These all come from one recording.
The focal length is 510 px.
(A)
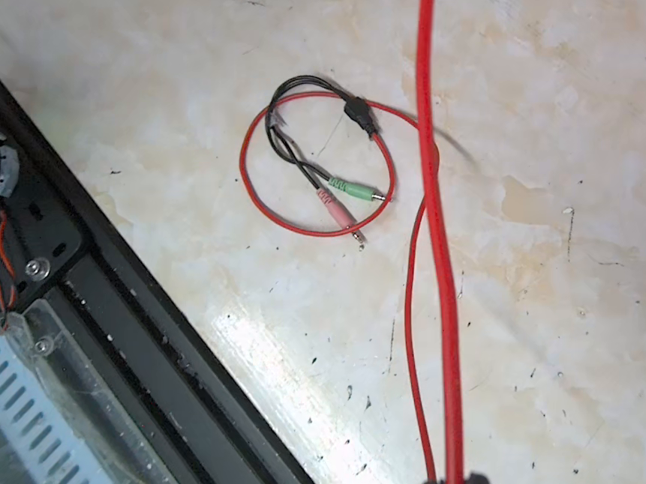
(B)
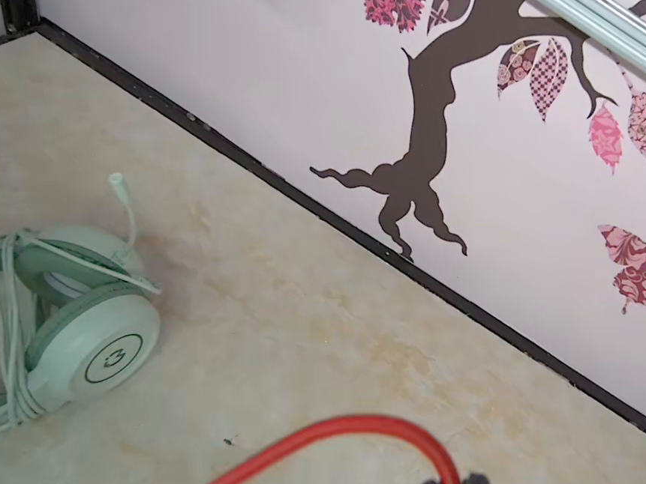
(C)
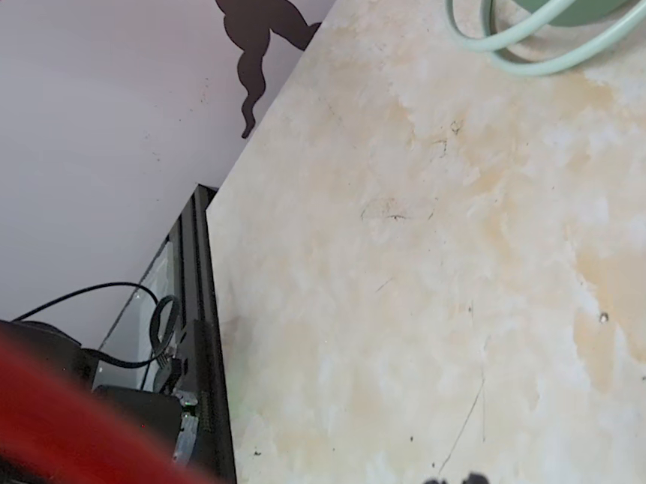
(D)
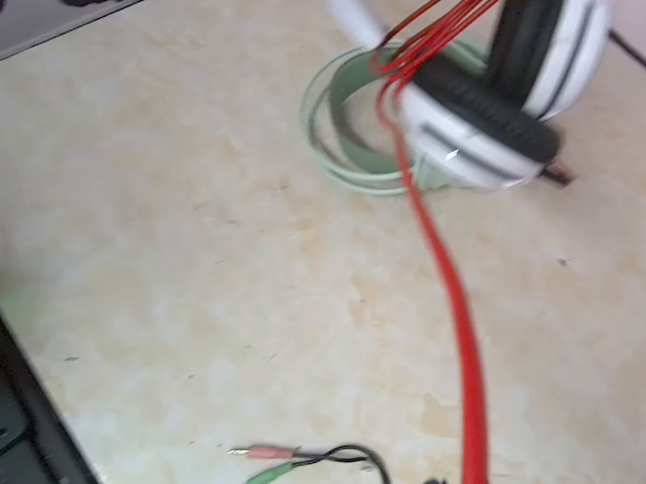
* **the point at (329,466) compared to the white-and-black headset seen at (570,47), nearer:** The white-and-black headset seen at (570,47)
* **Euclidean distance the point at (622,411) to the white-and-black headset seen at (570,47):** 33.0 centimetres
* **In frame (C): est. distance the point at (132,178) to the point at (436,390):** 50.8 centimetres
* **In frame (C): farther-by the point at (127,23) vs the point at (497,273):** 34.5 centimetres
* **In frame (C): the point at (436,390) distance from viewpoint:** 22.4 centimetres
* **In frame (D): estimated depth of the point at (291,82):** 59.0 centimetres
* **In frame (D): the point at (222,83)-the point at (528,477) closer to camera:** The point at (528,477)
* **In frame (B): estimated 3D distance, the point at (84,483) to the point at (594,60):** 60.3 centimetres
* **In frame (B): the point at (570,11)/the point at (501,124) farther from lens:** The point at (501,124)
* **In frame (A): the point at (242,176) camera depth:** 39.4 centimetres
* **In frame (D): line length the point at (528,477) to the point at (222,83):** 48.3 centimetres
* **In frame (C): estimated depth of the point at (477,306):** 21.8 centimetres
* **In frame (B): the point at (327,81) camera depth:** 66.2 centimetres
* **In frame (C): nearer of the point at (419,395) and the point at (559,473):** The point at (559,473)
